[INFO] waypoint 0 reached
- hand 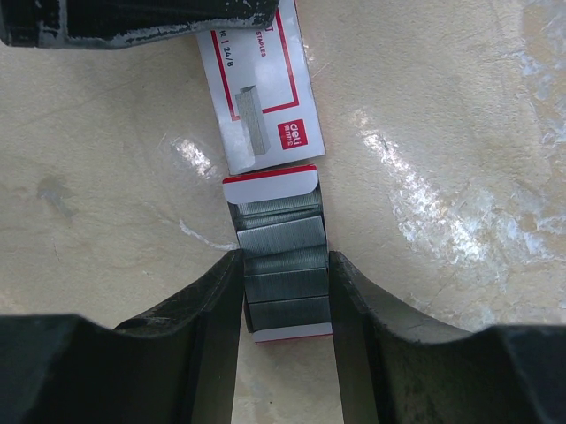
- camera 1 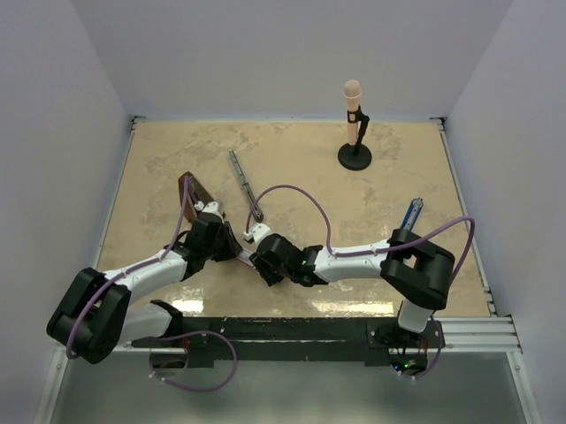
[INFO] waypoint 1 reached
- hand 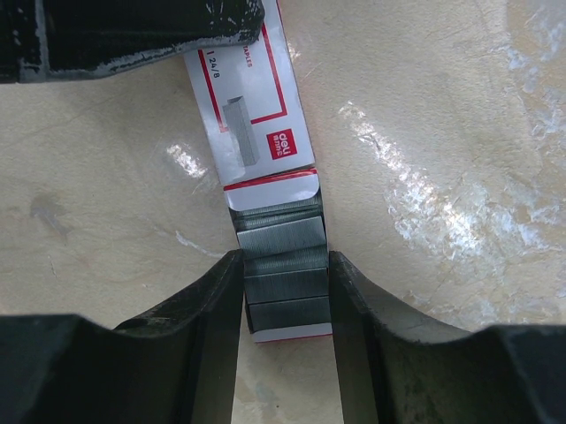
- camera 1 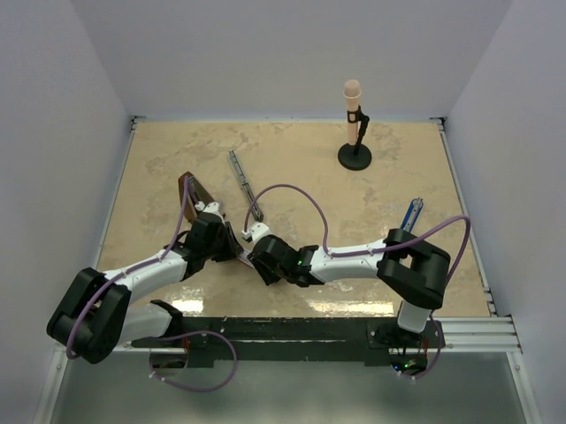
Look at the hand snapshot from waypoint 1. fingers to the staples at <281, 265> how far 7 mm
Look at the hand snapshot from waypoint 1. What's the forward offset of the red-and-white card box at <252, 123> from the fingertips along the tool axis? 30 mm
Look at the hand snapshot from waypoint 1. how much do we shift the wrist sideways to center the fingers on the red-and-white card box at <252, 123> Left by 13 mm
